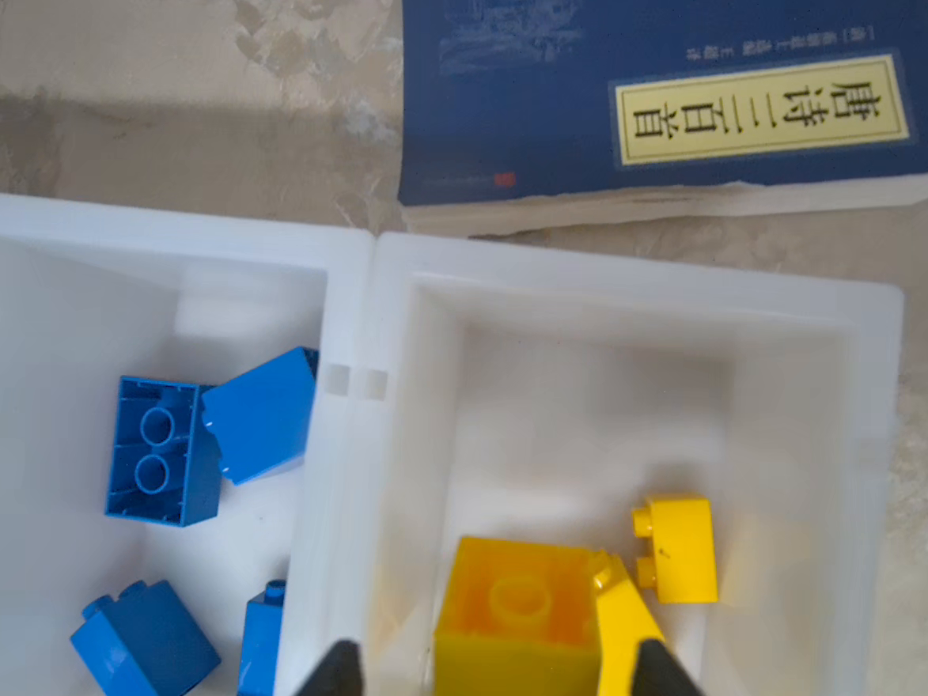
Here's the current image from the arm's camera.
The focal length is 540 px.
### In a horizontally flipped print of this photo, which half, right or left, should you tell a friend to check for the yellow lego located at (672, 521)?
left

### To slide the blue lego located at (145, 649) away from the centre of the photo, which side of it should I push, left or right?
right

### When the wrist drifts right in the image from above the blue lego located at (145, 649), is it going away from or toward the book?
toward

### In a mirrored copy of this image, which would be further right, the blue brick located at (166, 458) or the yellow lego located at (672, 521)?
the blue brick

### In a horizontally flipped copy of this photo, which side would the blue brick located at (166, 458) be on compared with the book, left or right?
right

